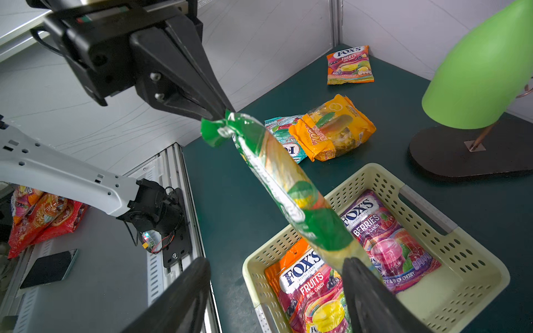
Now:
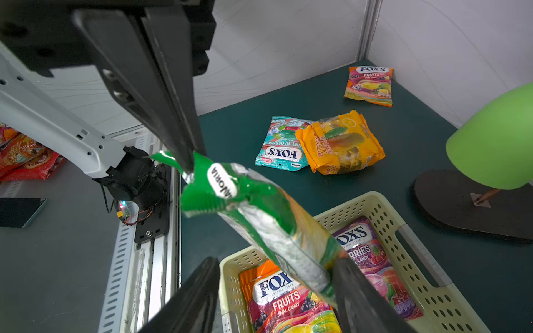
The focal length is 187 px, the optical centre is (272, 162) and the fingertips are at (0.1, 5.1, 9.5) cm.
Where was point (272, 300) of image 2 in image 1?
[299, 286]
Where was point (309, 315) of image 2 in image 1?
[335, 290]
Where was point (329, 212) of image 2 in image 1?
[333, 193]
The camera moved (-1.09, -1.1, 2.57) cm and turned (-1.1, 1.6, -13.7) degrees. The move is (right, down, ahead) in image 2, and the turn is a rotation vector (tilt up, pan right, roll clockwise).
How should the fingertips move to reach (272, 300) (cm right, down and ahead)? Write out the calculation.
Same point in image 1: (299, 286)
Lens distortion: small
Corrected for the turn = (299, 286) rotated by (1.1, -1.6, 13.7) degrees = (264, 283)
Parallax in y = 283 - 300 = -17 px
Pixels from centre = 283 - 162 = 121 px
Depth = (focal length · move down - pixels from centre · move ahead) / parallax = (187 · (-1.1) - 121 · 2.57) / (-17) = (-205.7 - 310.97) / (-17) = -516.67 / (-17) = 30.4 cm
Right of the camera ≈ 0.0 cm
Down from the camera ≈ 21.0 cm
From the fingertips = (right, down, depth) - fingertips = (0.0, 21.0, 30.4) - (0.1, 5.1, 9.5) = (-0.1, 15.9, 20.9) cm
Would closing now pinch that exact spot? no
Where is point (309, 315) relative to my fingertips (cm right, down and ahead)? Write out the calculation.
Same point in image 1: (335, 290)
Lens distortion: small, but non-square pixels can throw off triangulation
Estimated depth ≈ 28.3 cm
Right of the camera ≈ 5.6 cm
Down from the camera ≈ 21.6 cm
From the fingertips = (right, down, depth) - fingertips = (5.6, 21.6, 28.3) - (0.1, 5.1, 9.5) = (5.5, 16.5, 18.8) cm
Would closing now pinch that exact spot? no
